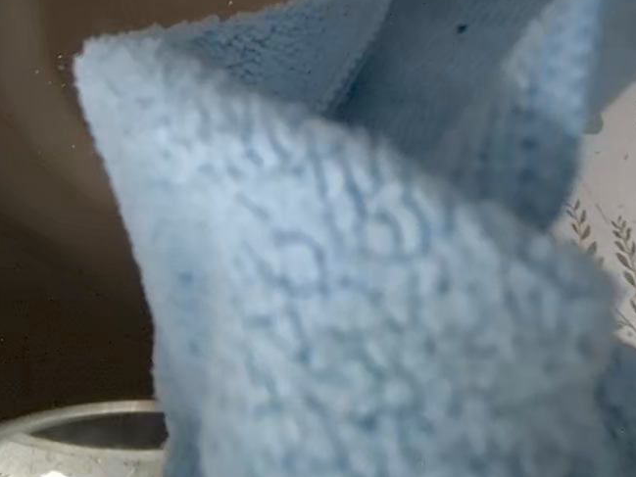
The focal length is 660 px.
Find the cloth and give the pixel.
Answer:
(381, 363)

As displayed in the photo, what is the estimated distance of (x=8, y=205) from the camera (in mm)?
290

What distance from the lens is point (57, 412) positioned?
9.14 inches

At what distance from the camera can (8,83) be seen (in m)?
0.300

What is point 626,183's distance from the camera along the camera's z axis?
31.2 centimetres

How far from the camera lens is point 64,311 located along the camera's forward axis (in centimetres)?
27.1

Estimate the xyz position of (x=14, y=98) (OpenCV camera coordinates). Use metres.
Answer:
(-0.138, -0.061, 0.301)

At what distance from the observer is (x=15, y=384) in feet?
0.783

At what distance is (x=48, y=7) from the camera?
0.303m

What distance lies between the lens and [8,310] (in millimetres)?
262
